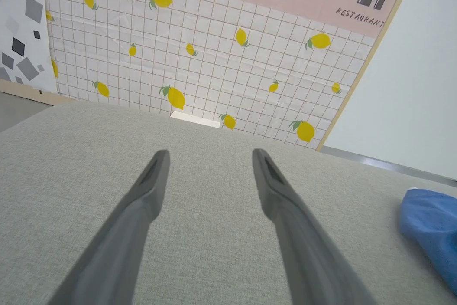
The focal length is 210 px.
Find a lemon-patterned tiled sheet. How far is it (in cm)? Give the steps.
Location: (204, 54)
Opposite edges: (49, 26), (348, 89)
Size in the image = √((348 - 49)² + (89 - 26)²) = 306 px
Physical size ≈ 121.7 cm
Distance from the camera = focal length · physical size / size in the image = 210 · 121.7 / 306 = 83.5 cm
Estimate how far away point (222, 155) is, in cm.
34.0
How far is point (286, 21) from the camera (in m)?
0.729
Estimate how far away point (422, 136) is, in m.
1.026
